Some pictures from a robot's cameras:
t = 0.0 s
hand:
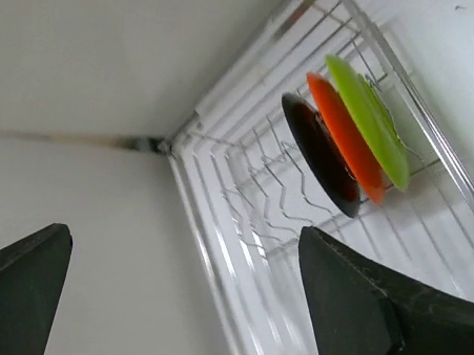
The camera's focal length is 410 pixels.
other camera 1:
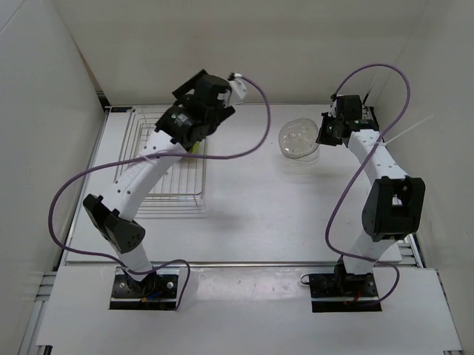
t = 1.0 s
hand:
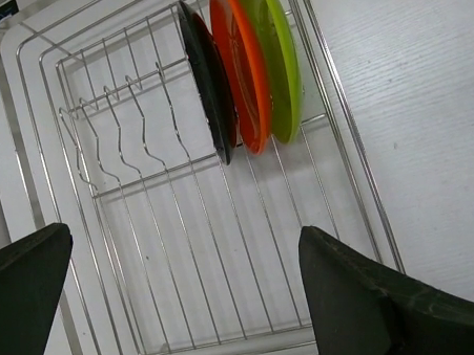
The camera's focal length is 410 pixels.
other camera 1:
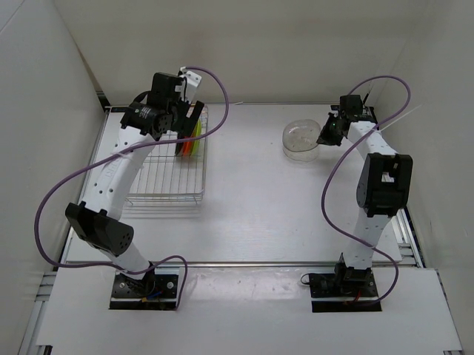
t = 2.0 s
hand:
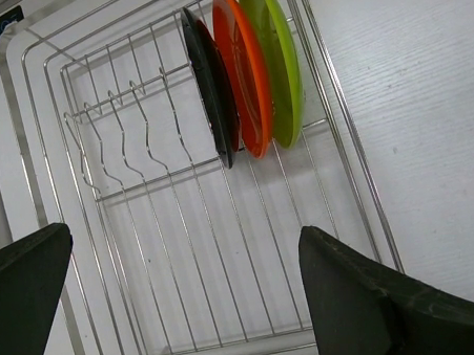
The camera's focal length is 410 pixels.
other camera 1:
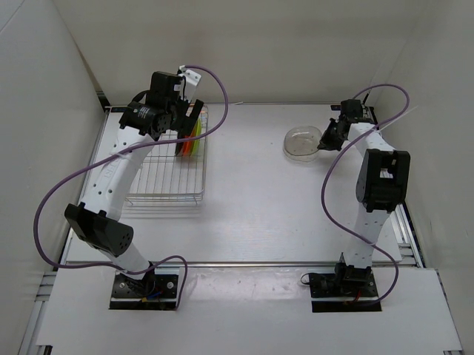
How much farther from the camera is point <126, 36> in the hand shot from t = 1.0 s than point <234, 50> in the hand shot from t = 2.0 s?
11.8 centimetres
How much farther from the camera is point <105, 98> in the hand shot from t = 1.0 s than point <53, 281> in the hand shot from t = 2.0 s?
36.1 centimetres
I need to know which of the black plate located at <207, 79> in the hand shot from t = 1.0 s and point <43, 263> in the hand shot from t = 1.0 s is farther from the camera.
the black plate located at <207, 79> in the hand shot from t = 1.0 s
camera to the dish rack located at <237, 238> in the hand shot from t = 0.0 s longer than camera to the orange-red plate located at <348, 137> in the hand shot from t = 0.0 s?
yes
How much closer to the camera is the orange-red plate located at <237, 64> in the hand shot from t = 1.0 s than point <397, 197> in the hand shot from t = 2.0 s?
7.4 centimetres
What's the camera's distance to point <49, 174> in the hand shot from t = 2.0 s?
~50.6 centimetres
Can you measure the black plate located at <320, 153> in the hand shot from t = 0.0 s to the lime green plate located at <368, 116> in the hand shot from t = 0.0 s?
~5.6 centimetres
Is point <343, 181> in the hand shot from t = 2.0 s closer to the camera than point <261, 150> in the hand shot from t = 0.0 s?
yes
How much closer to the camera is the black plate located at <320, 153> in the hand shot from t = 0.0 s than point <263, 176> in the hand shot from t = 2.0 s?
6.1 centimetres
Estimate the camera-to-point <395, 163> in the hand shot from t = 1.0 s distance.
~41.0 centimetres
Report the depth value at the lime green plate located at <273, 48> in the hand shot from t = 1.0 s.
~30.6 centimetres
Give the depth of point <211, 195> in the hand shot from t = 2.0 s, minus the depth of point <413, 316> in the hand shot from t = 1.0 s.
39.1 centimetres
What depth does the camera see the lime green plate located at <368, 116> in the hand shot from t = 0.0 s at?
~35.1 centimetres
